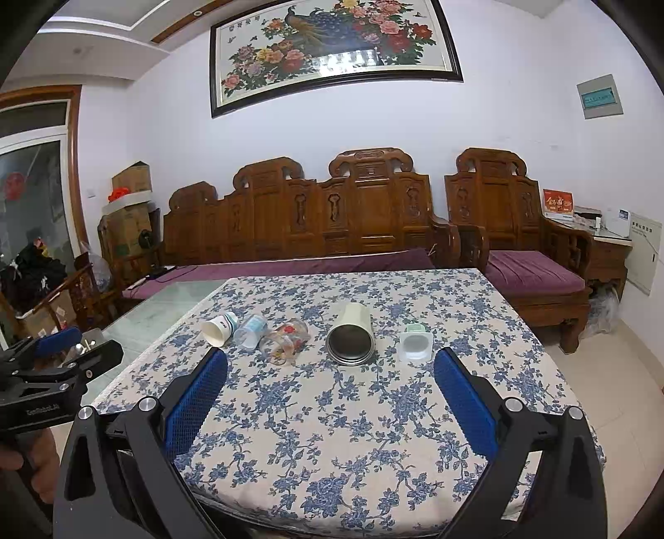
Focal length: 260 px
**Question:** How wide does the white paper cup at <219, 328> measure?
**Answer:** 6.7 centimeters

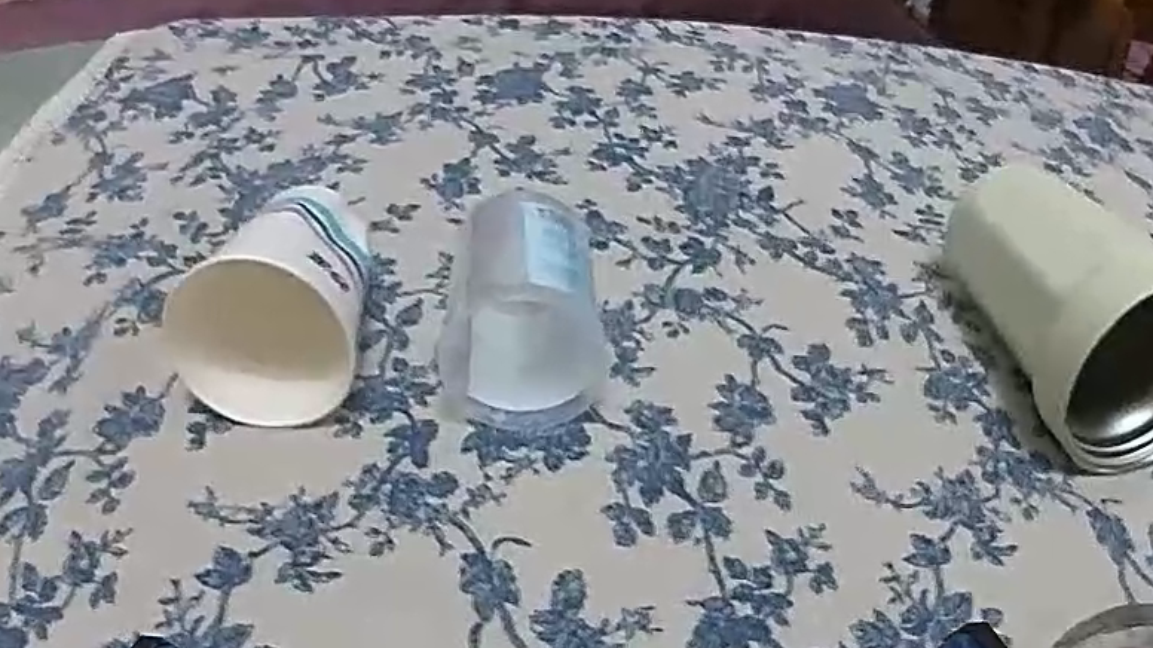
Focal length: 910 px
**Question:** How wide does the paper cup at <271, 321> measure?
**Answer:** 8.7 centimeters

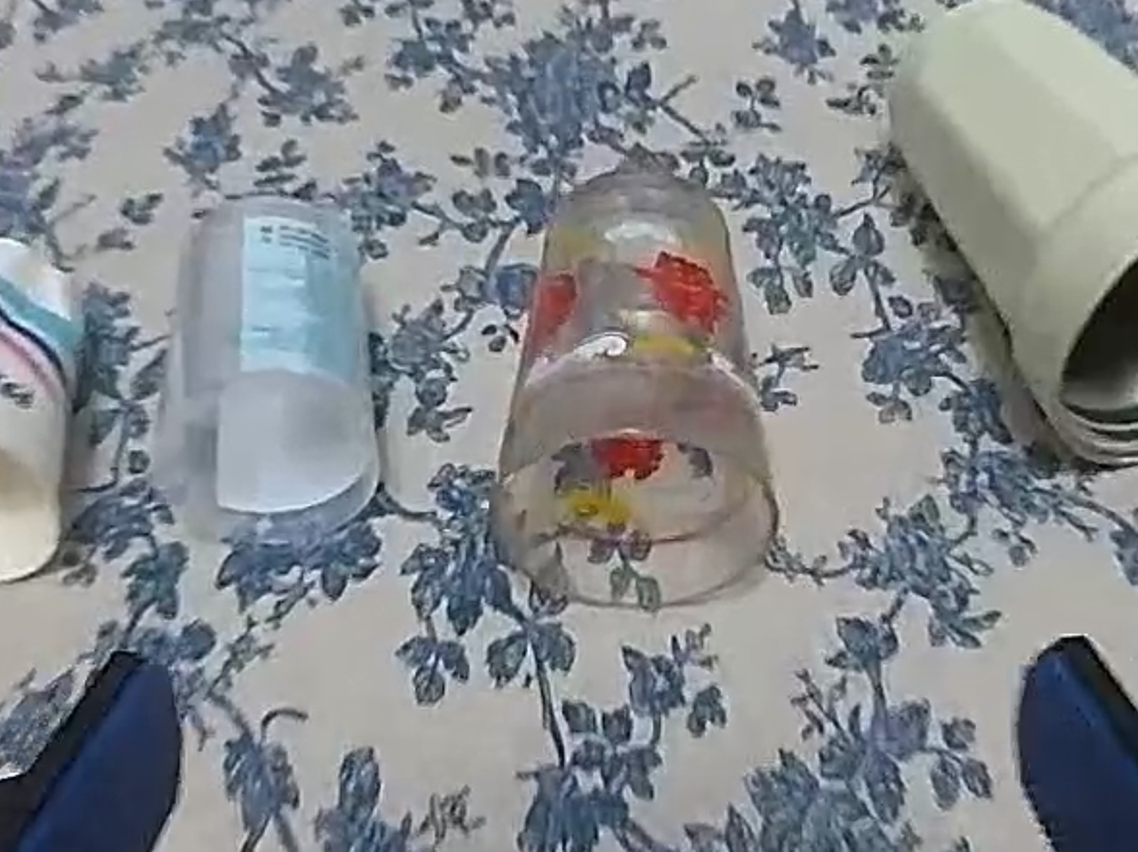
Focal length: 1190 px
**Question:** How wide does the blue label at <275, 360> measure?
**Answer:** 3.1 centimeters

